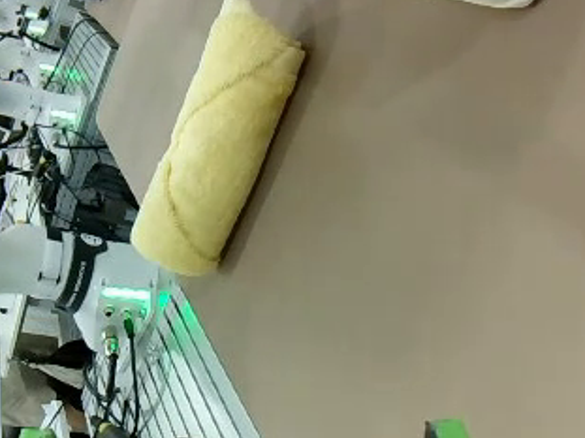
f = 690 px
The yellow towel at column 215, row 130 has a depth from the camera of 20.5 inches.
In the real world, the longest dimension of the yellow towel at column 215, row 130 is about 8.6 inches.
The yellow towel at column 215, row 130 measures 3.0 inches across.
